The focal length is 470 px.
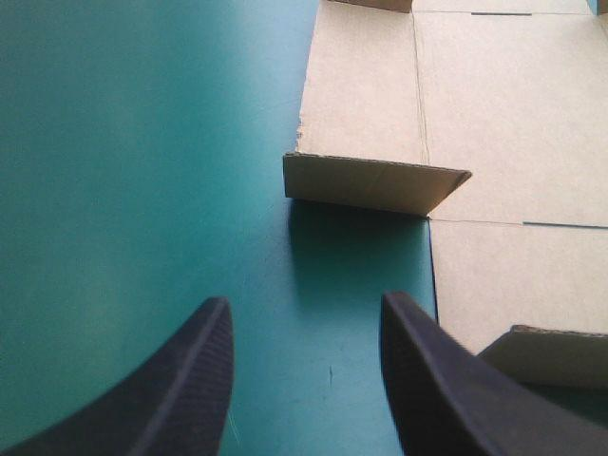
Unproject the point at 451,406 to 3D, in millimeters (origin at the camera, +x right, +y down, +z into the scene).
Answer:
(22, 30, 69)

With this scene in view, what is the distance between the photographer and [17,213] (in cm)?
32.8

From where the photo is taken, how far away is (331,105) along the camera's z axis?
38.9cm

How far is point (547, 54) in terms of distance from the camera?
0.42m

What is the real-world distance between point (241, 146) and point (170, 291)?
130 mm

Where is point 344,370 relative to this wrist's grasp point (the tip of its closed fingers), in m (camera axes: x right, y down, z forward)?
(0.021, 0.055, 0.125)

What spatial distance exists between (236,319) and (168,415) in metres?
0.20

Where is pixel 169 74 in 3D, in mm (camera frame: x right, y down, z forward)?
(-119, -119, 430)

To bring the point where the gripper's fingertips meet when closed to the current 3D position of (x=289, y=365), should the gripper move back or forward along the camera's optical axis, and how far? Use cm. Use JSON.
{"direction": "forward", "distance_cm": 12.8}

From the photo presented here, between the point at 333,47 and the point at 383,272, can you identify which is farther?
the point at 333,47

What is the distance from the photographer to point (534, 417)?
65 mm

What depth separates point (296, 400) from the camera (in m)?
0.24

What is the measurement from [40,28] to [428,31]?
15.61 inches

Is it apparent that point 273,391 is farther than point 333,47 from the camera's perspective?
No

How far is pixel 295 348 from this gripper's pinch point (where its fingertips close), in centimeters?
14.2

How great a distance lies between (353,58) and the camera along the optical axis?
0.43 meters

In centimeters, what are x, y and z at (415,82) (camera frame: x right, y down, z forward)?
(9.9, -10.5, 40.5)

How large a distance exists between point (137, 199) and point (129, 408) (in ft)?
0.91

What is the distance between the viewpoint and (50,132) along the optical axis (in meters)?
0.38

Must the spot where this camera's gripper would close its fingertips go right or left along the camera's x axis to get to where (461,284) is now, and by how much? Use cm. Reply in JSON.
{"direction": "right", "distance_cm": 9.2}

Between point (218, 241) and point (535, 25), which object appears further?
point (535, 25)

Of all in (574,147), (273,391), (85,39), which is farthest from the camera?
(85,39)

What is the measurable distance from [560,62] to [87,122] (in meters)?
0.41

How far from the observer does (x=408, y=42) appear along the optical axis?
44.6 centimetres

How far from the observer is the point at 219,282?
283mm

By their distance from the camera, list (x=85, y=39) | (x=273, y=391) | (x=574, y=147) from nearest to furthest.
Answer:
(x=273, y=391), (x=574, y=147), (x=85, y=39)
